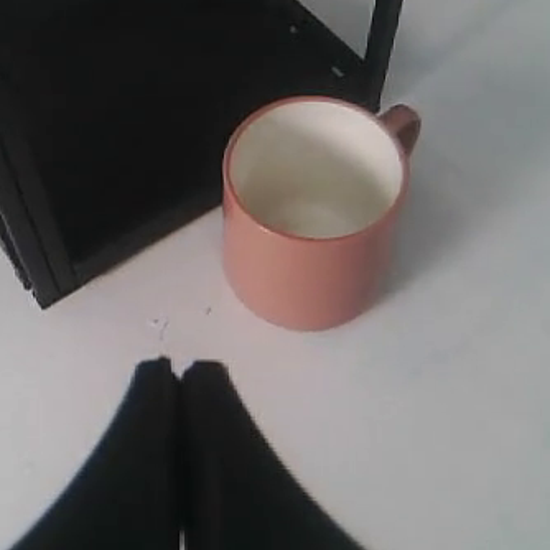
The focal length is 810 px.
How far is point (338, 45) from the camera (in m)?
0.483
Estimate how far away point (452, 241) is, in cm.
43.3
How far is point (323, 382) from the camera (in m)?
0.391
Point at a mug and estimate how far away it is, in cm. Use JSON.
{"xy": [315, 170], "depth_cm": 41.9}
